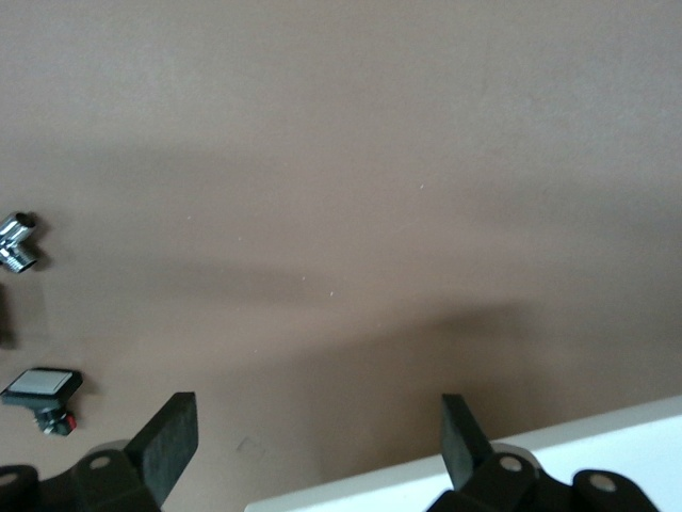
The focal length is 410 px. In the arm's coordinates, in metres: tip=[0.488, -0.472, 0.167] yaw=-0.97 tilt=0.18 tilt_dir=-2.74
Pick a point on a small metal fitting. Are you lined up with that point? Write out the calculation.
Small metal fitting: at (17, 226)
Going straight down, the gripper lands at: (338, 280)
Error right in the picture ≈ -0.244 m
Error up in the picture ≈ 0.051 m
Picture right, in the arm's axes = (cos(yaw), sin(yaw)) = (cos(-0.97), sin(-0.97)) = (0.565, -0.825)
Picture up, in the arm's axes = (-sin(yaw), cos(yaw)) = (0.825, 0.565)
Move = error right * picture right + error up * picture up = -0.244 * (0.565, -0.825) + 0.051 * (0.825, 0.565) = (-0.096, 0.230) m
Target = tip + move = (0.488, -0.472) + (-0.096, 0.230) = (0.392, -0.242) m
Length of the move = sqrt((-0.096)^2 + 0.230^2) = 0.249 m
Lined up (within 0.02 m)? 0.249 >= 0.02, so no
